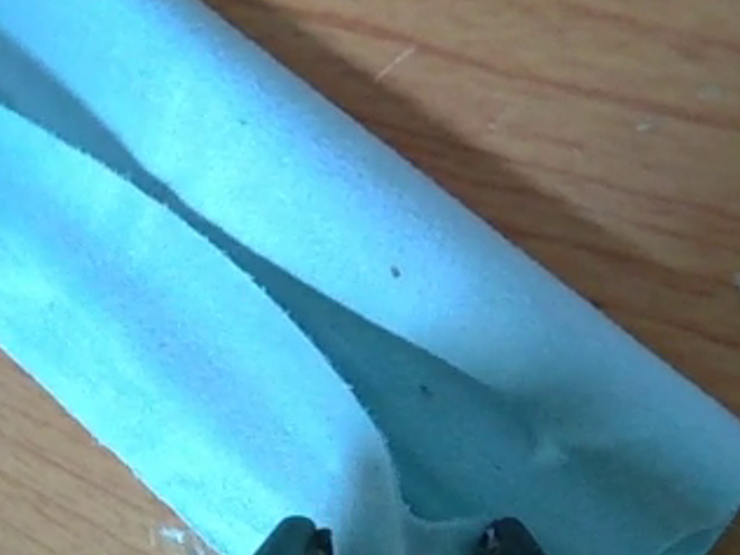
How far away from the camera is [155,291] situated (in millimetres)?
113

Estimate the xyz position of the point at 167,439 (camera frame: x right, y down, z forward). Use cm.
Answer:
(-2.6, 2.1, 12.1)

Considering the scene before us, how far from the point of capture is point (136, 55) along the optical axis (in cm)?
10.5

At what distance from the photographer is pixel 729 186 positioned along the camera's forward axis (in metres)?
0.079

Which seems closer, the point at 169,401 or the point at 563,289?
the point at 563,289

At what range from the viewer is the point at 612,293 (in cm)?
8.7

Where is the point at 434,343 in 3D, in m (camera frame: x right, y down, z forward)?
(0.007, 0.007, 0.093)

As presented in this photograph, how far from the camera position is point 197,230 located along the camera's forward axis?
107 mm

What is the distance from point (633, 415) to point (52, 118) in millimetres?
79

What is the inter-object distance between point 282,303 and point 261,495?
0.026 metres

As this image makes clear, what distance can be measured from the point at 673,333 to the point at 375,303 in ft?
0.098

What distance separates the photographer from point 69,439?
13.9 centimetres

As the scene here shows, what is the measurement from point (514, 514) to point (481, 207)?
31 millimetres

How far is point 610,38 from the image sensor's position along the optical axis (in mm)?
82

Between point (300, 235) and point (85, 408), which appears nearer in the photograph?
point (300, 235)

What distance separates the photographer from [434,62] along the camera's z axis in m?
0.092

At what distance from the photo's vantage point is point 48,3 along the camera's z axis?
0.111 metres

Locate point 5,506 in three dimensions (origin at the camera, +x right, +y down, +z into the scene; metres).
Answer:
(-0.060, 0.038, 0.152)

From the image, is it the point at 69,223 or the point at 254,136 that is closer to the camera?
the point at 254,136

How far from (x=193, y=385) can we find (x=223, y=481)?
0.51 inches
